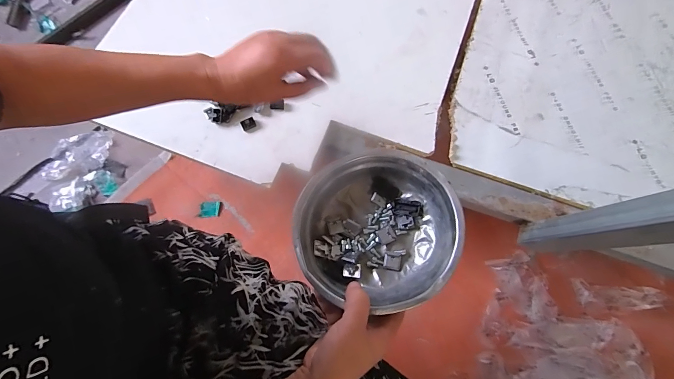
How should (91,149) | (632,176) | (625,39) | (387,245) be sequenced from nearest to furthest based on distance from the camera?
(387,245)
(632,176)
(625,39)
(91,149)

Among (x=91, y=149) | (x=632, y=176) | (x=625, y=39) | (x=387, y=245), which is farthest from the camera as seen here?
(x=91, y=149)

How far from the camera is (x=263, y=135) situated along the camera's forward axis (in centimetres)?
65.0

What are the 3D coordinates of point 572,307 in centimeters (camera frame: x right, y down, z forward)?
(56.2, 28.1, 78.5)

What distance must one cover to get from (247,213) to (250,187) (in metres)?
0.072

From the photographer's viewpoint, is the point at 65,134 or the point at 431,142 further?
the point at 65,134

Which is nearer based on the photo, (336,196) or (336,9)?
(336,196)

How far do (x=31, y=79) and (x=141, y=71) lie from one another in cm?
9.4

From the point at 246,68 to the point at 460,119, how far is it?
0.487 metres

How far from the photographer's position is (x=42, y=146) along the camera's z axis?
2.929 feet

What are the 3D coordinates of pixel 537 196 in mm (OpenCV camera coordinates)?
(392, 13, 645)

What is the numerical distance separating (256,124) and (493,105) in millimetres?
493

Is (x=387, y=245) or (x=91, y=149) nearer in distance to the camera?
(x=387, y=245)

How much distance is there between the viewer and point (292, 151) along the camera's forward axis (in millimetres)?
638

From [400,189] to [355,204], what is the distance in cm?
6.0

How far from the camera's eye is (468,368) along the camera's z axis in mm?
719

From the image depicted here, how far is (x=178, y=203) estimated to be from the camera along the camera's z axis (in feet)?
2.848

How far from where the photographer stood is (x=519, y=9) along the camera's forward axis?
0.768 m

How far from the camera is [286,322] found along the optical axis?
380mm

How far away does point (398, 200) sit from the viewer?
1.364 feet

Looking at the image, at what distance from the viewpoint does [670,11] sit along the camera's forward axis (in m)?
0.764

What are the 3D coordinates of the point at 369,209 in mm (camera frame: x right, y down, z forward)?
(41, 26, 421)

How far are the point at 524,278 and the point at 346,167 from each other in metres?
0.618
